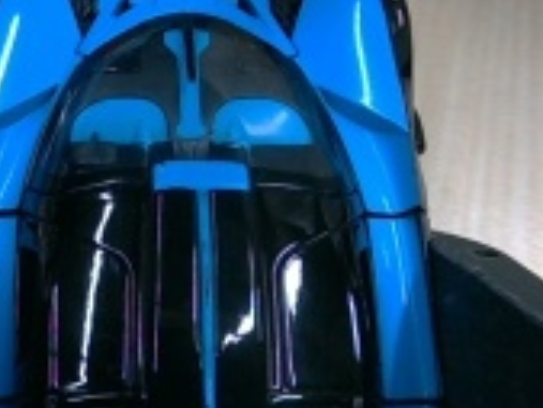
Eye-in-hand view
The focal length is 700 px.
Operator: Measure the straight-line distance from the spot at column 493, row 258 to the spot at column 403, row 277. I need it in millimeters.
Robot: 10 mm
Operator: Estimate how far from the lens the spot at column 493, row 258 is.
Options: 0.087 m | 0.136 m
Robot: 0.087 m
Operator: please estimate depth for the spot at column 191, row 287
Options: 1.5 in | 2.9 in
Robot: 2.9 in
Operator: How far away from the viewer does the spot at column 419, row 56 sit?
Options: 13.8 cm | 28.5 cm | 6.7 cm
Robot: 13.8 cm
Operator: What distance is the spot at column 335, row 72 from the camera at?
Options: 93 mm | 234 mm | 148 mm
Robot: 93 mm
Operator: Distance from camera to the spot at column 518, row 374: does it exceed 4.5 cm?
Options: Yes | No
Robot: Yes
